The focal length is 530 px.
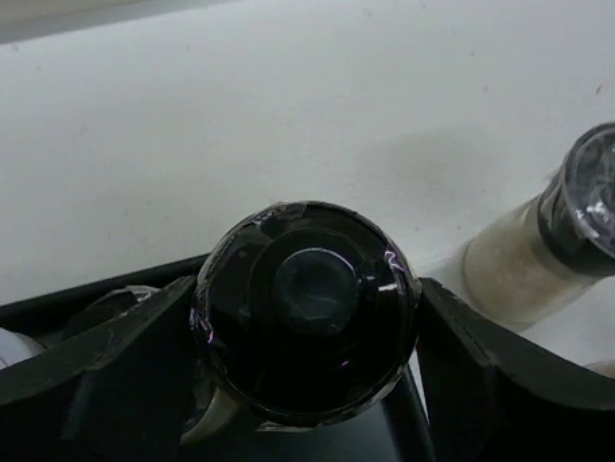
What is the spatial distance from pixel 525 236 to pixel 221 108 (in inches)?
8.35

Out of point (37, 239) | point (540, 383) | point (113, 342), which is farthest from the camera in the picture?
point (37, 239)

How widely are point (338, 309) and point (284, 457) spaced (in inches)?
7.45

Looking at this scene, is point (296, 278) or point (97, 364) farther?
point (296, 278)

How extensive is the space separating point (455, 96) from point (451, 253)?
11.8cm

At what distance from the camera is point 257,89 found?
0.362 m

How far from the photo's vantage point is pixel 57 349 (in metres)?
0.095

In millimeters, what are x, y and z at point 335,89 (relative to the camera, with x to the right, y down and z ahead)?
(20, -98, 365)

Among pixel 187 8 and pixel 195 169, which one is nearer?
pixel 195 169

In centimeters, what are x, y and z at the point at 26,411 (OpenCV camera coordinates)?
(-3.5, 2.2, 6.5)

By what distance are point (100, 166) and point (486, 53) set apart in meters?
0.283

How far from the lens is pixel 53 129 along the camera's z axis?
344 millimetres

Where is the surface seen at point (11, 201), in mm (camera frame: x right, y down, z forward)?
(-182, -18, 326)

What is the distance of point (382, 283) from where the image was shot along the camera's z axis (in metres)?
0.129

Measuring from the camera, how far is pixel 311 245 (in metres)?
0.130

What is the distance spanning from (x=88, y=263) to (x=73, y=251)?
0.040ft

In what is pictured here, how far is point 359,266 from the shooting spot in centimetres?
12.9

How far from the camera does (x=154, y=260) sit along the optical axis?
0.317m

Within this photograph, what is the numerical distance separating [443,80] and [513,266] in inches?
6.43

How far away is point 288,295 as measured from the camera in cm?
12.6

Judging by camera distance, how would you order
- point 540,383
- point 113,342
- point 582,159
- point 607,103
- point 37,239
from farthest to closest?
point 607,103
point 37,239
point 582,159
point 113,342
point 540,383

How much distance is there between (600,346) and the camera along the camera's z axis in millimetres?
311

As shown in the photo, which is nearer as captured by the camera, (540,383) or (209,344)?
(540,383)
